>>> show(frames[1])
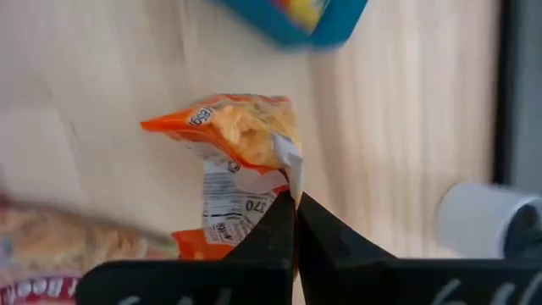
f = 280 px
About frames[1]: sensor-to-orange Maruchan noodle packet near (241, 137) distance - 0.107 m
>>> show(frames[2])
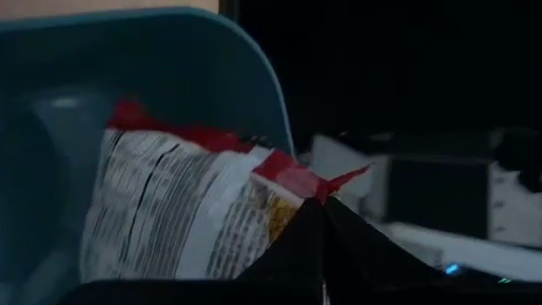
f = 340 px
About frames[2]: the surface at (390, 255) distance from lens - 0.066 m
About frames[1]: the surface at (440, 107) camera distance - 0.327 m
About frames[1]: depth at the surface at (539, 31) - 0.374 m
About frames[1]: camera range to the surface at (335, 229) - 0.072 m
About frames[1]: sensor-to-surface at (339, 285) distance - 0.057 m
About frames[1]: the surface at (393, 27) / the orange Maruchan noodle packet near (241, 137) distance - 0.255 m
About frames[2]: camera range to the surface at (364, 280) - 0.060 m
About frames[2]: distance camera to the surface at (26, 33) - 0.105 m
